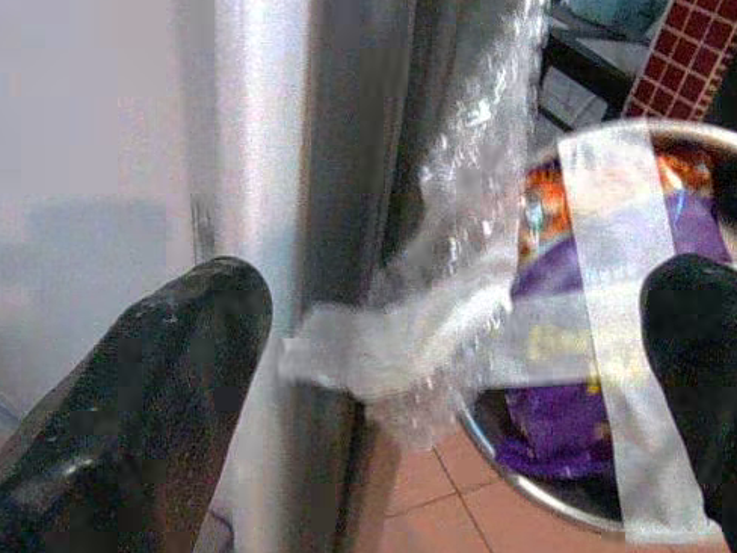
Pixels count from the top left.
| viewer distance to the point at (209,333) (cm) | 8 |
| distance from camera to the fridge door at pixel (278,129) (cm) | 16 |
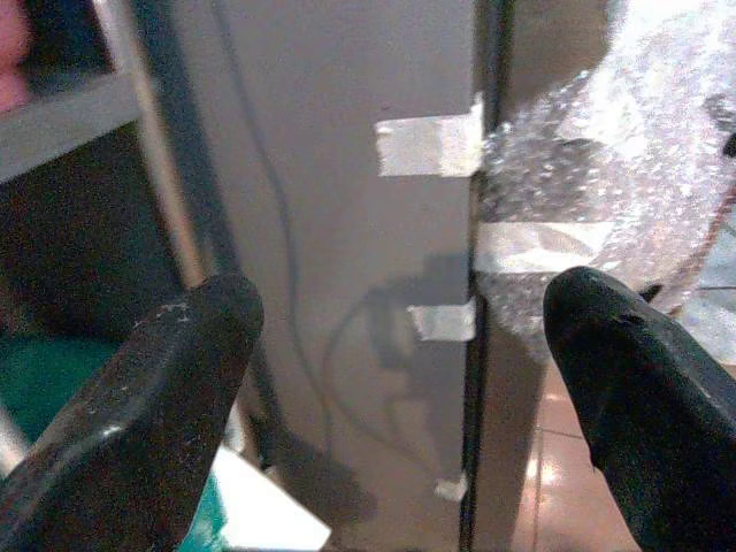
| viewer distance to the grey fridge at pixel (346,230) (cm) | 34 |
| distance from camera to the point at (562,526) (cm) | 84 |
